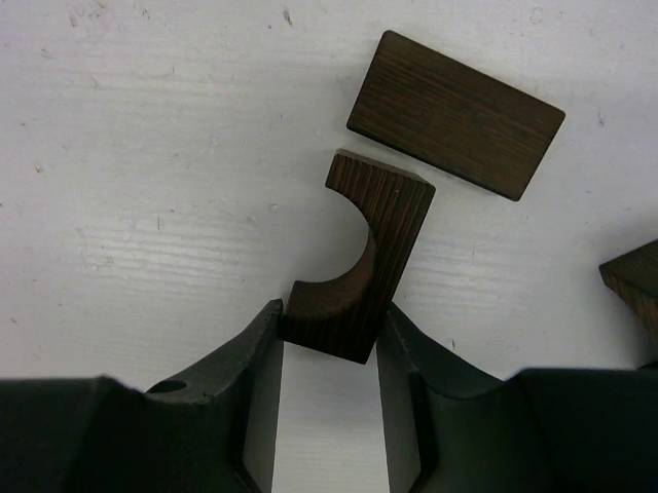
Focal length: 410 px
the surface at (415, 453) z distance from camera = 0.07 m
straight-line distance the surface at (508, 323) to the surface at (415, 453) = 0.09 m
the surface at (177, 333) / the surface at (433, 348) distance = 0.10 m
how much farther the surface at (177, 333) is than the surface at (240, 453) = 0.08 m
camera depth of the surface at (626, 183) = 0.14 m
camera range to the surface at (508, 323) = 0.15 m
